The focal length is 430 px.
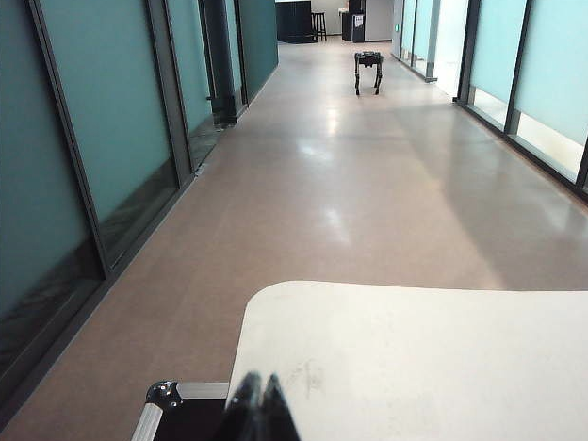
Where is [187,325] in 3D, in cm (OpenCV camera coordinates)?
(-35.7, 35.1, 144.2)

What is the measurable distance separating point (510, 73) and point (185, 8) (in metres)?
2.125

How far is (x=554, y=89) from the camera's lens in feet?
7.770

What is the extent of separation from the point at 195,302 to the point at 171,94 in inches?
50.99

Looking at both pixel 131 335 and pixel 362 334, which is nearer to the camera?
pixel 362 334

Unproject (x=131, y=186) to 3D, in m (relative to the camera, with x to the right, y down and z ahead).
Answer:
(-0.723, -0.153, 1.930)

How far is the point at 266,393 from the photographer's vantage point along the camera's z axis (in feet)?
1.034

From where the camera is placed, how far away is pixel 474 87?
3.449 metres

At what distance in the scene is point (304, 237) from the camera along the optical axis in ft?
6.282

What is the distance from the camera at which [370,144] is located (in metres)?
3.002

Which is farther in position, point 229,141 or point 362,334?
point 229,141

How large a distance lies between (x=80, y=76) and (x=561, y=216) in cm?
214.7

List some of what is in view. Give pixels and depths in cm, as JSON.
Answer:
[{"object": "table", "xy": [418, 362], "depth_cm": 33.6}, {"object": "robot dog", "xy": [368, 59], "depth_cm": 434.5}]

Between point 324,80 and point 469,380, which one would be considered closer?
point 469,380

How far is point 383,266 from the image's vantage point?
66.90 inches

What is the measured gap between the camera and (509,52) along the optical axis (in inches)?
112.09

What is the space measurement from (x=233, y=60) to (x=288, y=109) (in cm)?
64.2

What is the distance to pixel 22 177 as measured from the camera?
4.154 ft
